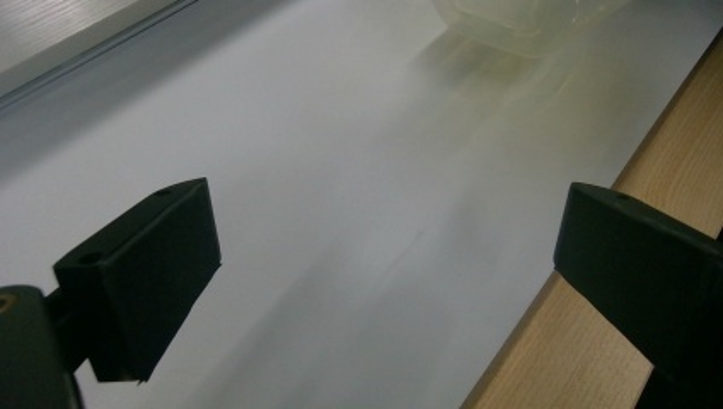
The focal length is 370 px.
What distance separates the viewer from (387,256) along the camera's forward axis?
13.8 centimetres

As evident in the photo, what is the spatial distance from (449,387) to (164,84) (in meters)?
0.188

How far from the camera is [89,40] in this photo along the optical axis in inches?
7.40

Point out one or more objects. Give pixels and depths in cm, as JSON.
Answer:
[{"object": "bowl", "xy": [520, 21], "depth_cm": 20.7}]

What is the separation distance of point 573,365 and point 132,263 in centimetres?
14.5

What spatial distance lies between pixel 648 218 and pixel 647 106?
0.155 meters

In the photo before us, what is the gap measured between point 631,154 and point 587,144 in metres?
0.019

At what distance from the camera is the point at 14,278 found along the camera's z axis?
0.136 meters

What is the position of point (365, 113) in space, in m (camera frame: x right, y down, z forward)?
(0.002, -0.043, 0.174)

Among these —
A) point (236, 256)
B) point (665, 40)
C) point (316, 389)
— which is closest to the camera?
point (316, 389)

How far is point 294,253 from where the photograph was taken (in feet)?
0.457

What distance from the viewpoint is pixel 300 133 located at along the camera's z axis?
16.8 cm

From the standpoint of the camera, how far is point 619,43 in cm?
19.7

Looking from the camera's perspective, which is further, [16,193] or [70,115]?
[70,115]

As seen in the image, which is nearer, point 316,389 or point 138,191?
point 316,389

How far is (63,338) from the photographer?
0.061 m

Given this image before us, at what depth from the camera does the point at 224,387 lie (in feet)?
0.383

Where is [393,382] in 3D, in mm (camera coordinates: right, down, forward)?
(10, 56, 117)
